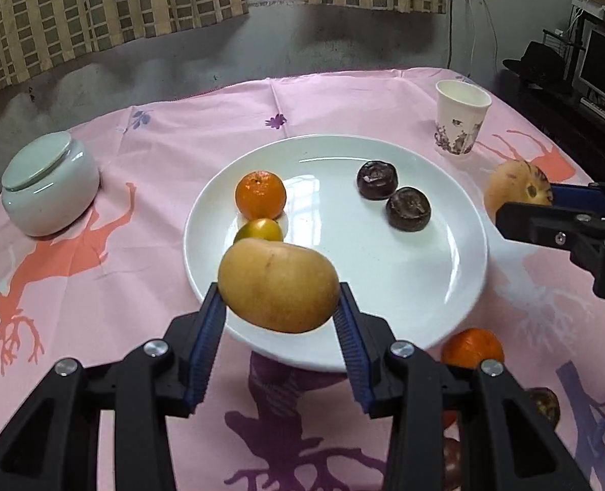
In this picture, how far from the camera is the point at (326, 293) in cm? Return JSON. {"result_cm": 10.4}
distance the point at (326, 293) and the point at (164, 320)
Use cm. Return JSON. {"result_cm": 17.0}
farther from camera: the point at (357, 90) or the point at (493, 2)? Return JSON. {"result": "point at (493, 2)"}
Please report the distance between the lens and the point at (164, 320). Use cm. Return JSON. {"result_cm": 22.2}
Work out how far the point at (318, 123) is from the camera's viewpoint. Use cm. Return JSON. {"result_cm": 38.7}
